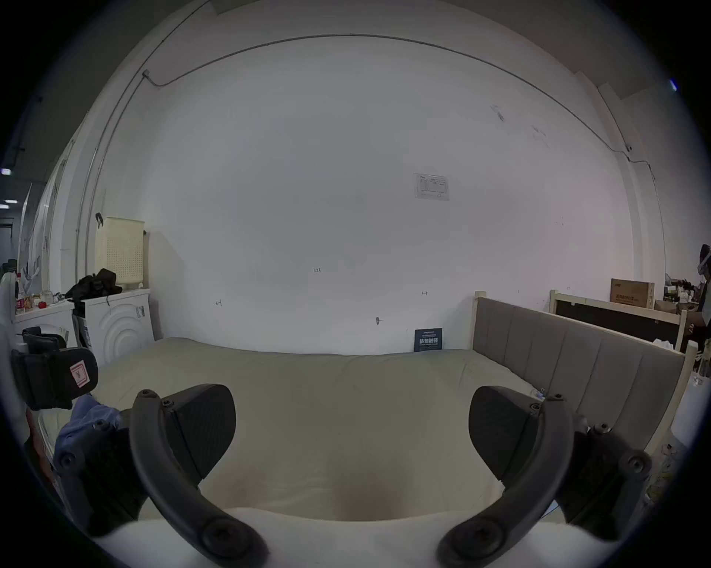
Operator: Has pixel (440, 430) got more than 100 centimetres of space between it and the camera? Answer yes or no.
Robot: No
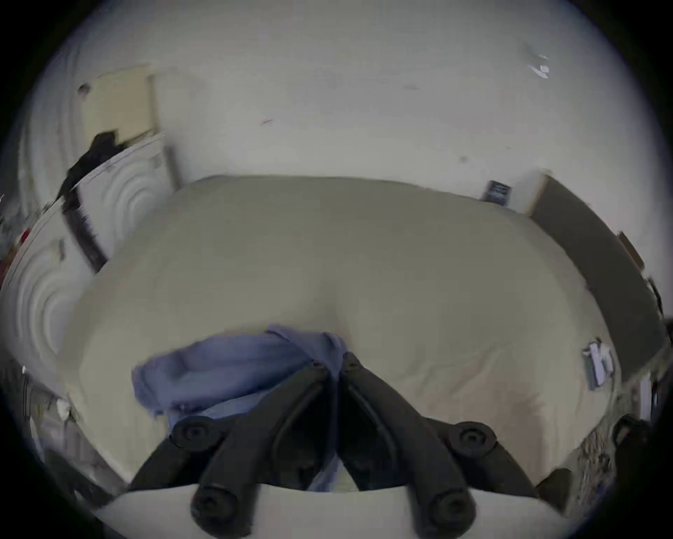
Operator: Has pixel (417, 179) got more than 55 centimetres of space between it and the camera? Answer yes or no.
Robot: Yes
